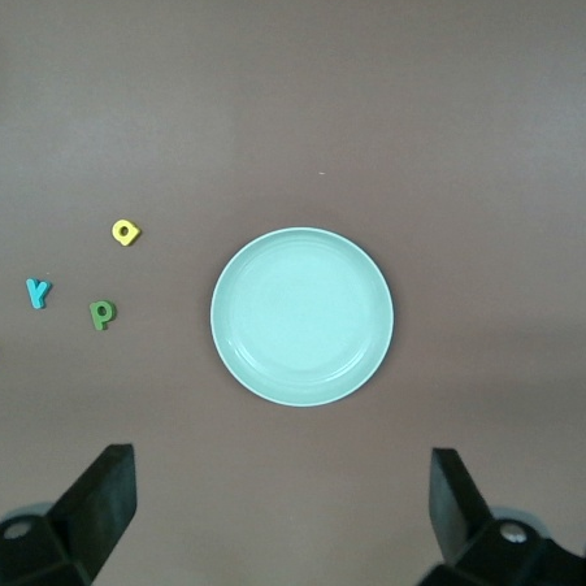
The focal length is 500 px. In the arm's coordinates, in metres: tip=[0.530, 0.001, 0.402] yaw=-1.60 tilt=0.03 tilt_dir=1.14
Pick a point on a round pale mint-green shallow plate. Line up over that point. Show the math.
Round pale mint-green shallow plate: pixel (300, 309)
Going straight down, the gripper lands at: (318, 292)
Error right in the picture ~ -0.019 m
Error up in the picture ~ -0.020 m
Picture right, in the arm's axes = (cos(yaw), sin(yaw)) = (cos(-1.60), sin(-1.60)) = (-0.029, -1.000)
Picture up, in the arm's axes = (-sin(yaw), cos(yaw)) = (1.000, -0.029)
Move = error right * picture right + error up * picture up = -0.019 * (-0.029, -1.000) + (-0.020) * (1.000, -0.029) = (-0.019, 0.020) m
New position = tip + move = (0.530, 0.001) + (-0.019, 0.020) = (0.511, 0.021) m
Length of the move = sqrt((-0.019)**2 + 0.020**2) = 0.028 m
Lined up to begin with (within 0.02 m)? 0.028 >= 0.02, so no
